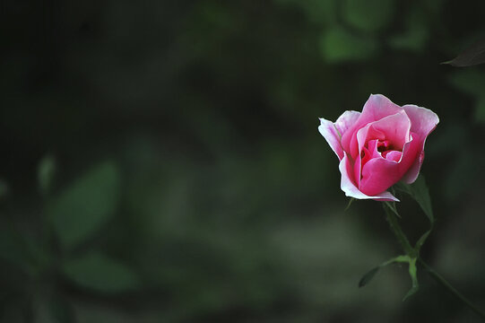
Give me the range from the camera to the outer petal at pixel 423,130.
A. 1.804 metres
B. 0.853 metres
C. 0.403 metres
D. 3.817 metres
C
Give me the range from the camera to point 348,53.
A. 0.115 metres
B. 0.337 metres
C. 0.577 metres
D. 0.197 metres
C
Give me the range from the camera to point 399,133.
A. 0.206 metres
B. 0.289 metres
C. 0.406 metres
C
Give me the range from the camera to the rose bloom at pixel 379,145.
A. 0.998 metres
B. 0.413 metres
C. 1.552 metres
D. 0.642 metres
B
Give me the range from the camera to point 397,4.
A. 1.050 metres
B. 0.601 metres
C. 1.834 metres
B
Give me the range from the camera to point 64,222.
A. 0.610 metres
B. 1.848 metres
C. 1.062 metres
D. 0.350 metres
A
